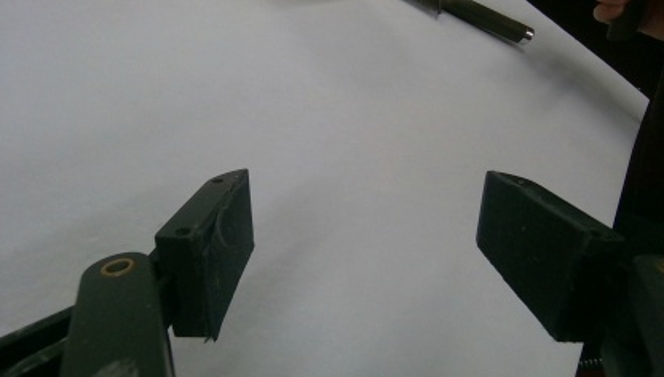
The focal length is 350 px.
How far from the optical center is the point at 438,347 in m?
0.160

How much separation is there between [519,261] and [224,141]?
140 millimetres

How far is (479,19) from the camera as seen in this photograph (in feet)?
1.218

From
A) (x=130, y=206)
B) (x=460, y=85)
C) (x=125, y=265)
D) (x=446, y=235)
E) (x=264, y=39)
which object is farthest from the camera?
(x=460, y=85)

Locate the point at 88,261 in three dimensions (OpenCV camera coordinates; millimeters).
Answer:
(-88, 26, 124)

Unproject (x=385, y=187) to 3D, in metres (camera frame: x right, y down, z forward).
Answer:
(0.031, 0.000, 0.201)

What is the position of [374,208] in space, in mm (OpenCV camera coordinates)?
(23, 11, 189)

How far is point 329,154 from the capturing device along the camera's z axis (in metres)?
0.198

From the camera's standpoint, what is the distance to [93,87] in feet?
0.532

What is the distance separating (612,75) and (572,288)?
52.8 cm

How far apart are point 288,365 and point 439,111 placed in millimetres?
210

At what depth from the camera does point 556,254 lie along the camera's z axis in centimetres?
7.8

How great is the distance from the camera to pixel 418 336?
160 mm

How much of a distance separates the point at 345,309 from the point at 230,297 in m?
0.081

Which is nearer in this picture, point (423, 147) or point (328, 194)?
point (328, 194)

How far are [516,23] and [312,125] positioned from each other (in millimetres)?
307

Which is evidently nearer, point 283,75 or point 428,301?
point 428,301

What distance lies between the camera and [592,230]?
0.071m

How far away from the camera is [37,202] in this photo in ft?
0.419

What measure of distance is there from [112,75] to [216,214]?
140 millimetres

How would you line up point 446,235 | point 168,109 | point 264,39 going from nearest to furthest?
1. point 168,109
2. point 446,235
3. point 264,39

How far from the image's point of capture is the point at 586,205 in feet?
0.902

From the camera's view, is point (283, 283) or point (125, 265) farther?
point (283, 283)
